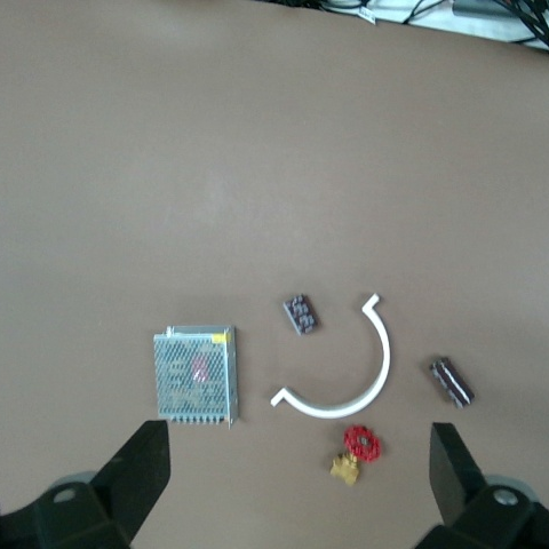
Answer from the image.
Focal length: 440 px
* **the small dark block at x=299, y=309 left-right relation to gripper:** left
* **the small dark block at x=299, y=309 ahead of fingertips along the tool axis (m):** 0.41
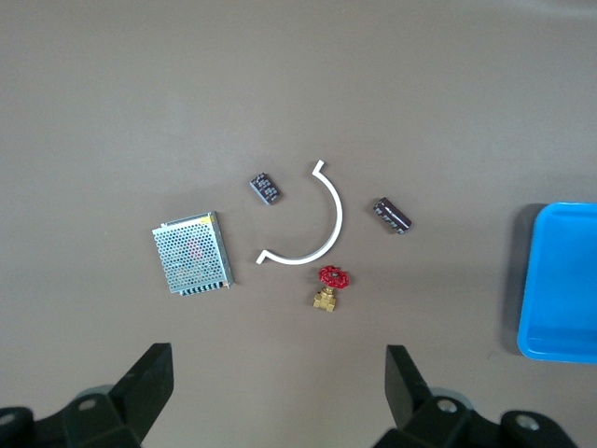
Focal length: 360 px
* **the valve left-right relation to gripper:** right
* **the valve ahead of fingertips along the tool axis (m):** 0.43
